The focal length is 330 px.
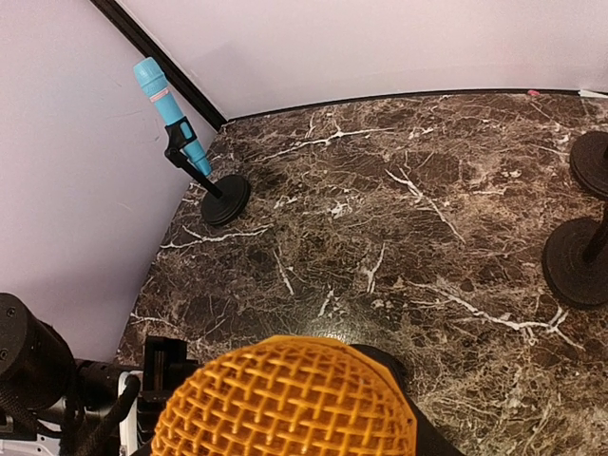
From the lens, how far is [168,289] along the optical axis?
586 mm

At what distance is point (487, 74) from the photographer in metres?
0.44

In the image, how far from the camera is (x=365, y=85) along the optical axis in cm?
57.6

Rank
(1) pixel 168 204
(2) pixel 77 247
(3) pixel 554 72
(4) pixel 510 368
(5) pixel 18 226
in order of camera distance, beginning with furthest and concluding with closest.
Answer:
1. (1) pixel 168 204
2. (2) pixel 77 247
3. (5) pixel 18 226
4. (3) pixel 554 72
5. (4) pixel 510 368

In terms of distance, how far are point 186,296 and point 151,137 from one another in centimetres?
38.5

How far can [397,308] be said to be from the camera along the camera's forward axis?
1.210 feet

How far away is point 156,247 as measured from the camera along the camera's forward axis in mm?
721

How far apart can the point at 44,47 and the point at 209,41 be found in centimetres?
35.0

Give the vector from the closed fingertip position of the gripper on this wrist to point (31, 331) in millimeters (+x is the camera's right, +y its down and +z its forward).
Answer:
(-144, 4, 38)

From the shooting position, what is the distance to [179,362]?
0.21 meters

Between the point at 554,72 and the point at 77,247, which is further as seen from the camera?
the point at 77,247

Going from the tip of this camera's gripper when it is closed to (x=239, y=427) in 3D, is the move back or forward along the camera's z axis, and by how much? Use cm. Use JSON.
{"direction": "back", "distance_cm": 3.8}

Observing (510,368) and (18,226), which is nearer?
(510,368)

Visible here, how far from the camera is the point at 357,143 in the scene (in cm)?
53.0

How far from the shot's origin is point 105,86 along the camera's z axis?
57.0 cm

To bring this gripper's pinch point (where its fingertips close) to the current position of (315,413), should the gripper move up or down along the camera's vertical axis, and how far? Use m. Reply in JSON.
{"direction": "up", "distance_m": 0.017}

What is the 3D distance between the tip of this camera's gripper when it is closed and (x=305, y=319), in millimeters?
335

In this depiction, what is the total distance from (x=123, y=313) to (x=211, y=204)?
326mm

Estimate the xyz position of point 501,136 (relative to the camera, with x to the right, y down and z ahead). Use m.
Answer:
(0.303, -0.136, 0.400)

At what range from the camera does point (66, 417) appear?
0.475 ft

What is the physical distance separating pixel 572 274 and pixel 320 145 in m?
0.45

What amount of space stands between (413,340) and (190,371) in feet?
0.81

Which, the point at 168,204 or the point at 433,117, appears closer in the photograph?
the point at 433,117

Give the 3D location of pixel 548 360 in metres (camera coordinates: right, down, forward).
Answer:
(0.266, 0.138, 0.250)

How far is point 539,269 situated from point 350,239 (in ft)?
0.83

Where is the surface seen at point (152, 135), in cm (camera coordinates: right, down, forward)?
(-33.0, -21.7, 68.5)

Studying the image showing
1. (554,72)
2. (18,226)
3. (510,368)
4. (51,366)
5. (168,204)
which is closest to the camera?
(51,366)
